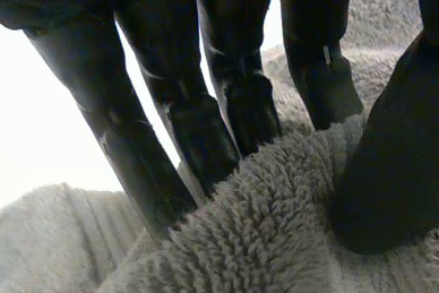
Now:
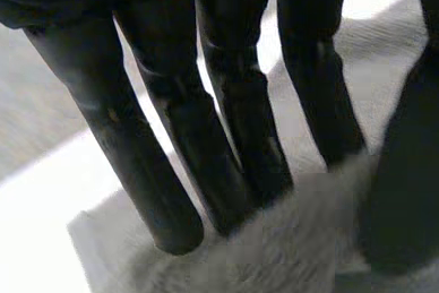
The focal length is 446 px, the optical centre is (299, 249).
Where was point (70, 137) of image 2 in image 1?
out of view
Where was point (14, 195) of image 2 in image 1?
out of view
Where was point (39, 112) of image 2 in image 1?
out of view
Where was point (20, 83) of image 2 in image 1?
out of view
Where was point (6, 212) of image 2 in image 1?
out of view
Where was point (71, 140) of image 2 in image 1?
out of view
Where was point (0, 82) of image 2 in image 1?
out of view
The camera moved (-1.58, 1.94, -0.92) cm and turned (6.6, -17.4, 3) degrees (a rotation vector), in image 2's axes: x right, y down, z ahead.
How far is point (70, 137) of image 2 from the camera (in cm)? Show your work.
In image 1: out of view, so can't triangulate
Estimated depth ≈ 62.5 cm
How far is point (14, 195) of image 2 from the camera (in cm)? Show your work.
In image 1: out of view, so can't triangulate
Estimated depth ≈ 53.6 cm
